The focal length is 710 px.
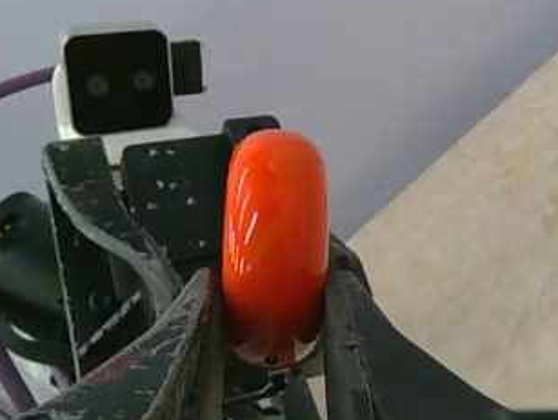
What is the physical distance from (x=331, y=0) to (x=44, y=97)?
1.022ft

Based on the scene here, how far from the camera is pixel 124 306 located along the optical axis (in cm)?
23.8

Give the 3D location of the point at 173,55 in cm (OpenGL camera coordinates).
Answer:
(-4.3, 6.4, -29.4)

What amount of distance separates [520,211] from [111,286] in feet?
1.48

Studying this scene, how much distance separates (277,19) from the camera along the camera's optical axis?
0.74m

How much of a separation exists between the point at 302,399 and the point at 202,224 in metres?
0.43

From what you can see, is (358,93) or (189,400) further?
(358,93)

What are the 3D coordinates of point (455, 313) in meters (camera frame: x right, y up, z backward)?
(0.143, -0.084, -0.578)

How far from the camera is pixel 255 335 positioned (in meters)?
0.14

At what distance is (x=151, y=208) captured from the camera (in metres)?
0.25

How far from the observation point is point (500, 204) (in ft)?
2.09

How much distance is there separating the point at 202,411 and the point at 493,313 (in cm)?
48.2

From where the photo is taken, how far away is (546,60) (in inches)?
31.78

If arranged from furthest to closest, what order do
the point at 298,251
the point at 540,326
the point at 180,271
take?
1. the point at 540,326
2. the point at 180,271
3. the point at 298,251

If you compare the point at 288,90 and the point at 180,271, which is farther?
the point at 288,90

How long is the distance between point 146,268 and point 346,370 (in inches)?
4.41

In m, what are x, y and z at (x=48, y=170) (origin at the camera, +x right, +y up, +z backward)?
(-0.079, 0.014, -0.245)

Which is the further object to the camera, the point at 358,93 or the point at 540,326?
the point at 358,93

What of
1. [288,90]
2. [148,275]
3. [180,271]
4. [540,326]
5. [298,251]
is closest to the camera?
[298,251]

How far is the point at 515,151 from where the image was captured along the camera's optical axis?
679mm

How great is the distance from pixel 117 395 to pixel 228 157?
18.5 centimetres

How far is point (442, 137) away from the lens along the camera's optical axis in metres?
0.82

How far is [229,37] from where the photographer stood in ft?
2.43
